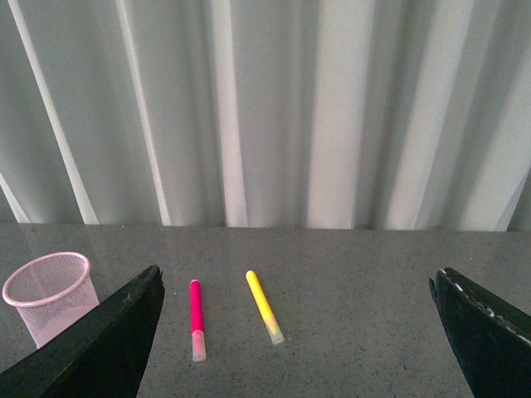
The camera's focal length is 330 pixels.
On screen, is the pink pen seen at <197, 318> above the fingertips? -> no
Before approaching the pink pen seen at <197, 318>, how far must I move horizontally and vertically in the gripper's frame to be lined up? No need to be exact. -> left 10cm and down 29cm
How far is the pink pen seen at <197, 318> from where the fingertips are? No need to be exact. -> 38cm
